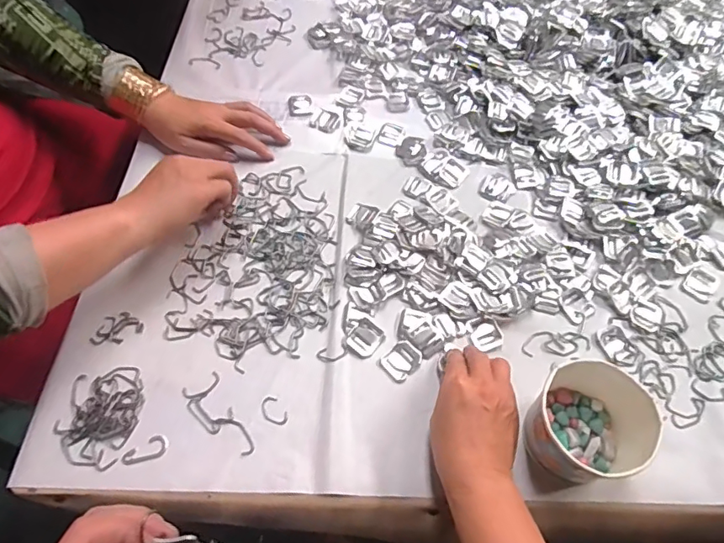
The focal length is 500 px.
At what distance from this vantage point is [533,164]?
2.032 feet

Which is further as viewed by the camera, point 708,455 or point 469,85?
point 469,85

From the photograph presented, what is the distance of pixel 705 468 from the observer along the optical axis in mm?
437

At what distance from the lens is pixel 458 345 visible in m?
0.490

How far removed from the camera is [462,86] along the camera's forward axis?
678mm

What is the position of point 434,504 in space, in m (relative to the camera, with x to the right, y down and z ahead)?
(0.062, 0.198, 0.420)

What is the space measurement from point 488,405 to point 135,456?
303mm

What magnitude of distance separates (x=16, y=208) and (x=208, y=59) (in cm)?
32.6

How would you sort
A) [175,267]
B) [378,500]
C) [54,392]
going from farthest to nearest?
[175,267], [54,392], [378,500]

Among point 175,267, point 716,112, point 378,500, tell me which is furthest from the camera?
point 716,112

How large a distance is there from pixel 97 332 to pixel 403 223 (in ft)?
1.094

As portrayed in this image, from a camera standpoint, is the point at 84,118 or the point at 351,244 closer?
the point at 351,244

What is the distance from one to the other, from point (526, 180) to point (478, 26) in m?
0.279

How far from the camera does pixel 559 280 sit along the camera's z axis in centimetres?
53.4

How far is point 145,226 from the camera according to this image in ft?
1.488

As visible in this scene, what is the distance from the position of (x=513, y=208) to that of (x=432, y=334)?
7.87 inches

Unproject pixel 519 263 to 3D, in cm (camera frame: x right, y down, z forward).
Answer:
(17.1, -0.9, 53.6)

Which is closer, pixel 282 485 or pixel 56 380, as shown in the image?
pixel 282 485

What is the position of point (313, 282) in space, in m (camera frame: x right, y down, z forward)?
(-0.051, 0.011, 0.525)

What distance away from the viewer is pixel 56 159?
67.1 cm

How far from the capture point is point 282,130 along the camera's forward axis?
2.103 feet

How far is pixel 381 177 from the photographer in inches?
23.93

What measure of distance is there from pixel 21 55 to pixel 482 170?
578mm
